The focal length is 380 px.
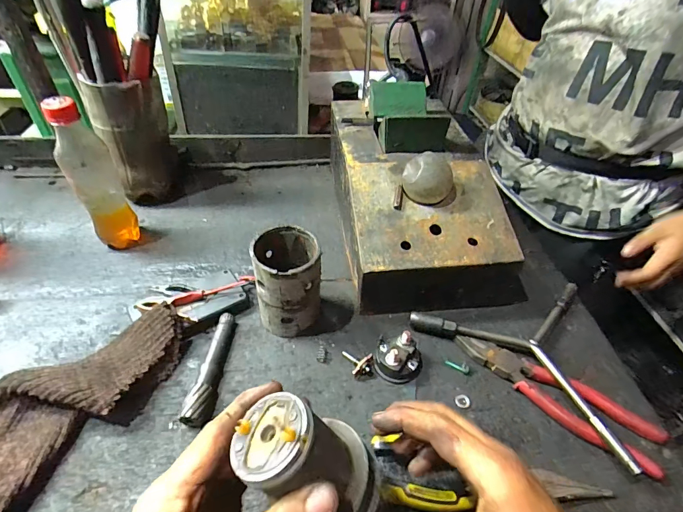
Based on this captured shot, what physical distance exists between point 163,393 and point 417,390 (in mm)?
251

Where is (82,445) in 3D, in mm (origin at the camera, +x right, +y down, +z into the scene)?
(-231, 168, 342)

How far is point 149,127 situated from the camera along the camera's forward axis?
20.68 inches

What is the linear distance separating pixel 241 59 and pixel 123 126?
0.773ft

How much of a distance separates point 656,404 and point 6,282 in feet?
5.423

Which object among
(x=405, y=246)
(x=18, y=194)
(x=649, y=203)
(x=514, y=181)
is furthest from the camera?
(x=514, y=181)

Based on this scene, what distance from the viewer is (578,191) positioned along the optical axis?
2.328 feet

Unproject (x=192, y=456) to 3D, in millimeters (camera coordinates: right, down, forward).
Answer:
(-85, 115, 219)

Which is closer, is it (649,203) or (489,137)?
(649,203)

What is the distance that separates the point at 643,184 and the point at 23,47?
970 millimetres

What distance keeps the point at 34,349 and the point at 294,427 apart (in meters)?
0.358

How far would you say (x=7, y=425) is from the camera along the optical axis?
13.49 inches

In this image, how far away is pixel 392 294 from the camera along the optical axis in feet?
1.474

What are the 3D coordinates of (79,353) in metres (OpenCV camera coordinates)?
(-0.277, 0.104, 0.406)

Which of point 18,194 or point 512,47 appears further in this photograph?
point 512,47

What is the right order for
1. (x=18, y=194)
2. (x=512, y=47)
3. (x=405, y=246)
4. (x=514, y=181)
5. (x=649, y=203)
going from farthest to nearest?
(x=512, y=47) > (x=514, y=181) > (x=649, y=203) > (x=18, y=194) > (x=405, y=246)

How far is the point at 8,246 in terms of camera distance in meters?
0.521

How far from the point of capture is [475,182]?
473 millimetres

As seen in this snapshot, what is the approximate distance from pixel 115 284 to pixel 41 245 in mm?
145

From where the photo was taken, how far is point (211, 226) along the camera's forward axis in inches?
22.19

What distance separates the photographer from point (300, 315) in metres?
0.407

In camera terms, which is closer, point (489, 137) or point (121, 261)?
point (121, 261)

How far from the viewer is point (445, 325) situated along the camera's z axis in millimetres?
422
